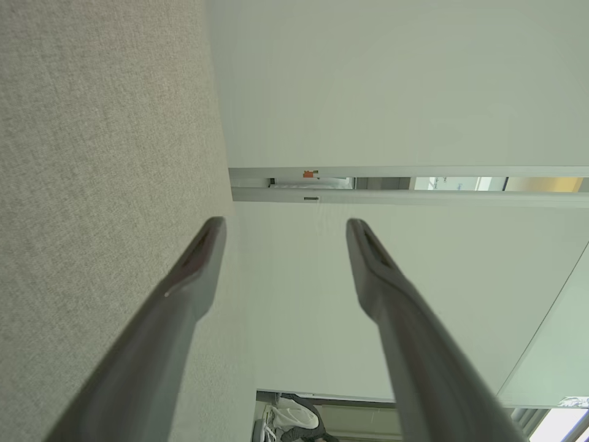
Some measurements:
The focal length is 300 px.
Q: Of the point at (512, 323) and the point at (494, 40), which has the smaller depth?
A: The point at (494, 40).
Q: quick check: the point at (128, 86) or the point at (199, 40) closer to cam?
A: The point at (128, 86).
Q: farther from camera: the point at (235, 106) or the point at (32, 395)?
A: The point at (235, 106).
